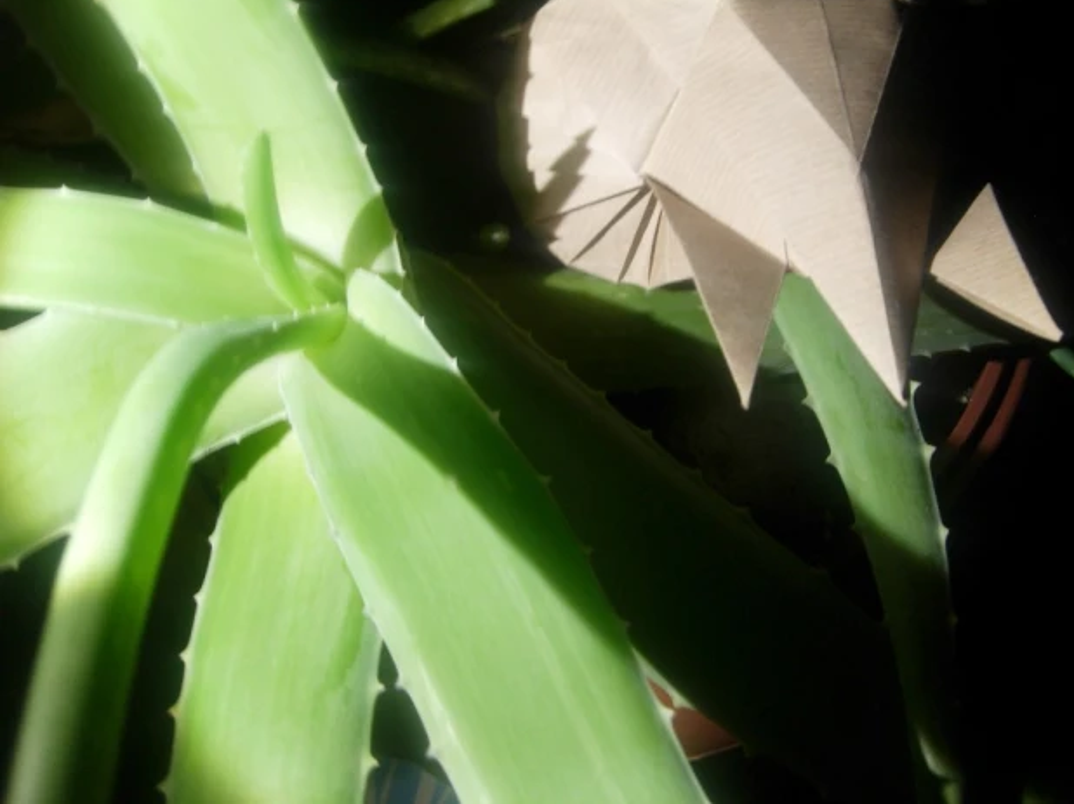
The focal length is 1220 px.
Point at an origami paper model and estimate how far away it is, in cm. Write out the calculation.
Location: (720, 153)
Opposite edges: (536, 18), (914, 296)
Span in the image = √((914 - 536)² + (296 - 18)²) = 469 px
Physical span ≈ 11.0 cm
Depth = focal length × physical span / span in the image = 1220 × 11.0 / 469 = 28.6 cm
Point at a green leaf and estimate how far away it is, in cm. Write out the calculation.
Location: (692, 568)
Opposite edges: (416, 266), (906, 792)
Span in the image = √((906 - 416)² + (792 - 266)²) = 719 px
Physical span ≈ 18.0 cm
Depth = focal length × physical span / span in the image = 1220 × 18.0 / 719 = 30.5 cm
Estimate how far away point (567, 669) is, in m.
0.25
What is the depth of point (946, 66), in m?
0.30
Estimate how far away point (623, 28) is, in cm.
29.2
